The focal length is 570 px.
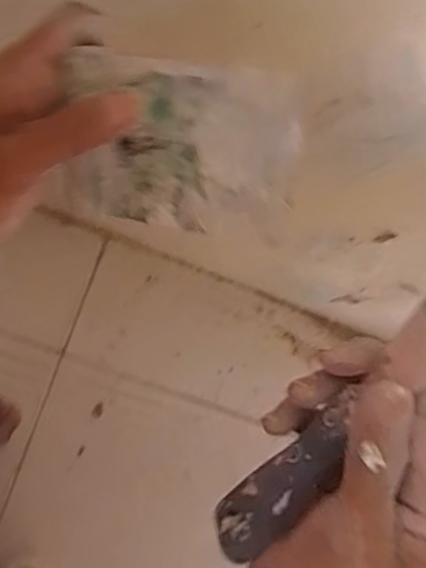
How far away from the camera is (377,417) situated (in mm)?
266

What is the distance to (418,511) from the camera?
26.8cm

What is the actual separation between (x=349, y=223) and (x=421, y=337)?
0.699 ft

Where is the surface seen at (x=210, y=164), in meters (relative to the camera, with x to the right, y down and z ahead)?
(-0.001, -0.053, 0.248)

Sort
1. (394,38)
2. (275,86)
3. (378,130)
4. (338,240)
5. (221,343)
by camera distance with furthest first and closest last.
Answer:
(221,343)
(338,240)
(378,130)
(394,38)
(275,86)

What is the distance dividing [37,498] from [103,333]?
181 mm

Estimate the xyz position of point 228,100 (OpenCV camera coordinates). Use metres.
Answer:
(0.006, -0.078, 0.232)

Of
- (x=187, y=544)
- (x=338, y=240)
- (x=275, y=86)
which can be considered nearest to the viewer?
(x=275, y=86)

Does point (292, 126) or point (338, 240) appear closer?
point (292, 126)

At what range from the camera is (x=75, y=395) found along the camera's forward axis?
712mm

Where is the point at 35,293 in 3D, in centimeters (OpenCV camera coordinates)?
(-22.3, 0.6, 72.8)

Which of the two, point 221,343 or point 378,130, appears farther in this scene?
point 221,343

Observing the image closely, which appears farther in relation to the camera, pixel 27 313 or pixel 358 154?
pixel 27 313

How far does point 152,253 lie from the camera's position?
0.76 meters

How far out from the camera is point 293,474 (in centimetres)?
30.0

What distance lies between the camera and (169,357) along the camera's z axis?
0.74 metres

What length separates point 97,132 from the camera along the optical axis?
0.24 metres

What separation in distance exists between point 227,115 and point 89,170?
2.82 inches

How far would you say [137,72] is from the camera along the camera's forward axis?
0.24 meters

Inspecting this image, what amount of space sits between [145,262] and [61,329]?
0.13 metres

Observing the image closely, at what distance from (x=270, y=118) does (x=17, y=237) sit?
563 millimetres

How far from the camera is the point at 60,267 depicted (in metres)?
0.74

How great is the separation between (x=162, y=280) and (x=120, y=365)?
11.3cm
